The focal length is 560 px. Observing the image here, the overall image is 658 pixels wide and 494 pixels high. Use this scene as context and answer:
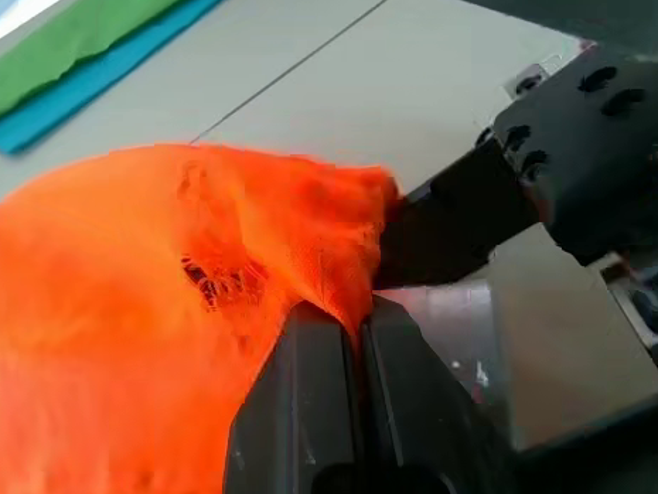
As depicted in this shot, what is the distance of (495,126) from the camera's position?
0.405 ft

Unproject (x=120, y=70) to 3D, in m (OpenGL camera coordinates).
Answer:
(-0.142, 0.121, -0.381)

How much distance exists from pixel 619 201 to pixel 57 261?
0.140 m

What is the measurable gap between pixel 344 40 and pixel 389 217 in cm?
20.2

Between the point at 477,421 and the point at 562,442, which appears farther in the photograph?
the point at 562,442

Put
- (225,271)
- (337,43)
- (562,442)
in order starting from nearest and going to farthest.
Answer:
(562,442) → (225,271) → (337,43)

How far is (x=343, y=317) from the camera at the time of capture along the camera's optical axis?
0.268 feet

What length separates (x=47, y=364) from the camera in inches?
5.74

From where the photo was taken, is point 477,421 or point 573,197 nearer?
point 477,421

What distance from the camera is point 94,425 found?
139 mm

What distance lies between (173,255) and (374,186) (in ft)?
0.156

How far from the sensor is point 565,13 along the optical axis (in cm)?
6.7

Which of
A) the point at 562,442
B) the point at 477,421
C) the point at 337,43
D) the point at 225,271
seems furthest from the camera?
the point at 337,43

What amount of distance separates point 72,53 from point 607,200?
0.425m

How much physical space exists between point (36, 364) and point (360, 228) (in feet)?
0.327

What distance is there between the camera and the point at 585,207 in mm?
99

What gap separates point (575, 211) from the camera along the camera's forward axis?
100mm

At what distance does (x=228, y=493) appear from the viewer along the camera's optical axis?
5.9 cm

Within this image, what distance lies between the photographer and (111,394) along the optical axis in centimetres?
13.6

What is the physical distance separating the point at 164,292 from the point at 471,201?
75mm

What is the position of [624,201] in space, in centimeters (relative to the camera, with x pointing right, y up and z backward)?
(4.9, 0.7, -9.6)

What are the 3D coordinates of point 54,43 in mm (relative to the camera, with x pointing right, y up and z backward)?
(-223, 166, -449)

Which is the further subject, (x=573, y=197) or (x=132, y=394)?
(x=132, y=394)
